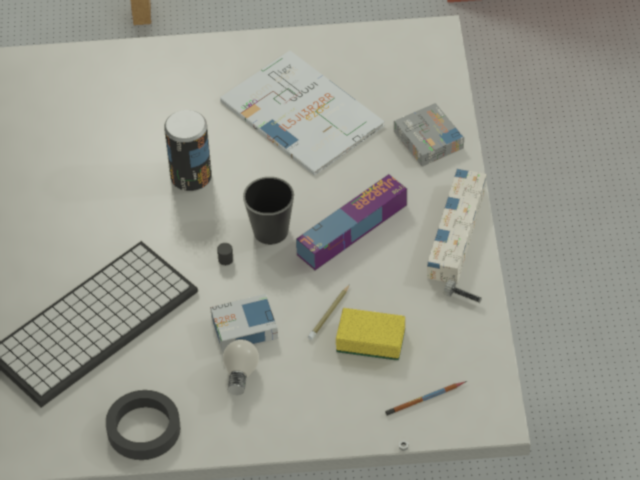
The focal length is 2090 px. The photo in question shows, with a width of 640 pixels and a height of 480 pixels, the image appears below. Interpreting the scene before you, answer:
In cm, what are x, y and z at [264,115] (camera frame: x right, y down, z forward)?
(-8.9, -19.9, 332.9)

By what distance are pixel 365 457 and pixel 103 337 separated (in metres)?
0.43

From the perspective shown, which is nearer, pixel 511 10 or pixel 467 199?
pixel 467 199

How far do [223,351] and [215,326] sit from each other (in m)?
0.04

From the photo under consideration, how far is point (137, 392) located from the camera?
116.84 inches

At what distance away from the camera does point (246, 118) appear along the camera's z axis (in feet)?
10.92

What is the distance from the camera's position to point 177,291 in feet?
10.15

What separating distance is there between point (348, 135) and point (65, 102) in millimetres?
466

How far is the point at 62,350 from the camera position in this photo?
3028mm

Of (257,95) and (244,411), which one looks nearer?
(244,411)

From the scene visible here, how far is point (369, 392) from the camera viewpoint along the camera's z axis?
298.7cm

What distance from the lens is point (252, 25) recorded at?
4.36 meters

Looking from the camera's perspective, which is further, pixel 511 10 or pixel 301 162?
pixel 511 10

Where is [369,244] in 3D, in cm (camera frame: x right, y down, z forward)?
(7.5, 0.7, 316.4)

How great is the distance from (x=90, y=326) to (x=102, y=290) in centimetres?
6.8

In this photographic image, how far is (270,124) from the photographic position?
331.6 centimetres

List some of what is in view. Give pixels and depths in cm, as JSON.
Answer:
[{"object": "book", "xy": [302, 112], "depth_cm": 333.2}, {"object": "box", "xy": [351, 222], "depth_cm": 313.9}]

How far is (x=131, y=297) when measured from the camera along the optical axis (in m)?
3.09
